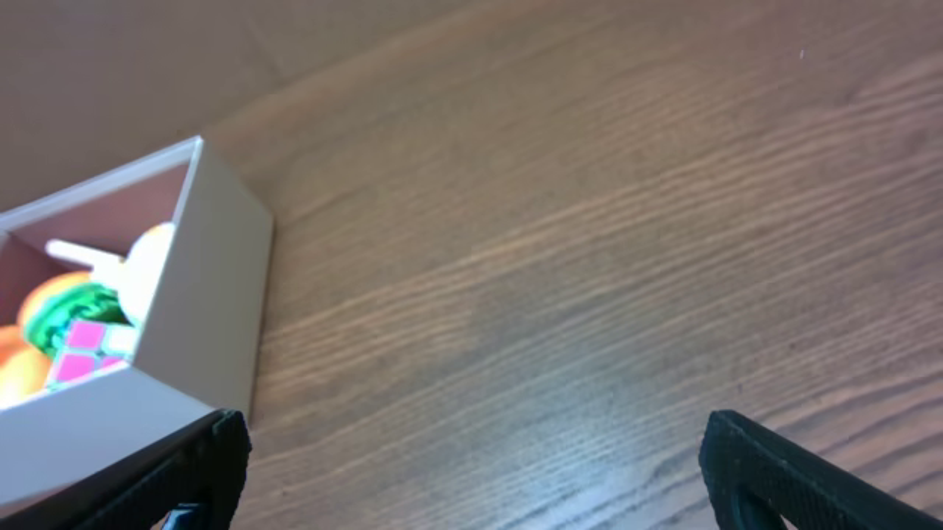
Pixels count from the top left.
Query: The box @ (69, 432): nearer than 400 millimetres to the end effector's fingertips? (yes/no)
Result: Yes.
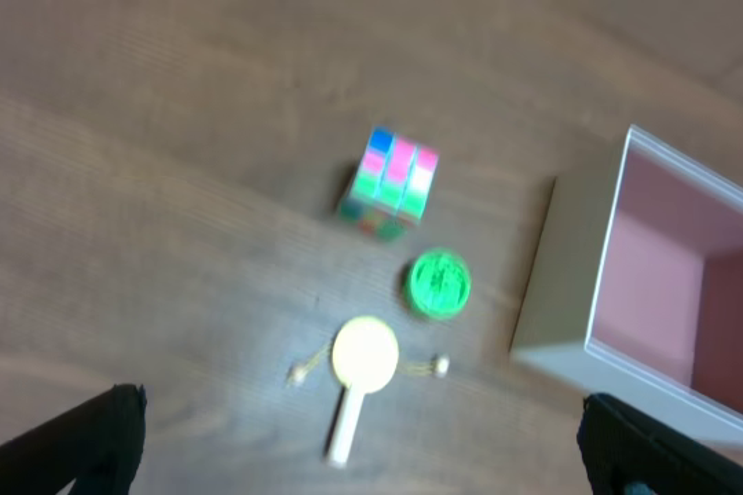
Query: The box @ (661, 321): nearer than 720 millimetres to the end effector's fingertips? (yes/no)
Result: Yes.
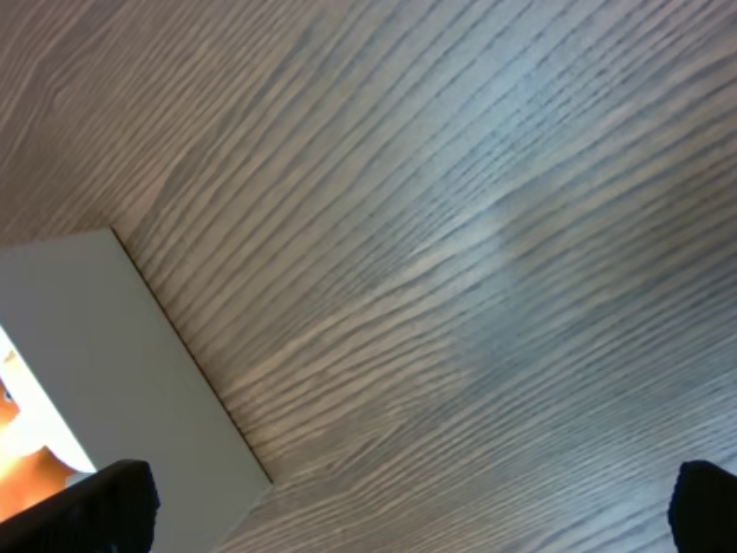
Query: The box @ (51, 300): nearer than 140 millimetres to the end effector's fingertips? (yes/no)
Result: No.
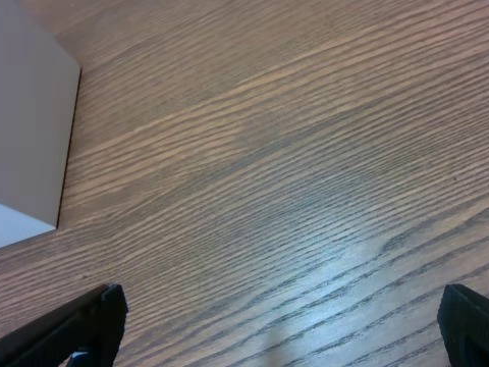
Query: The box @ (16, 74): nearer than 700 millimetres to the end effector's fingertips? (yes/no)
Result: Yes.
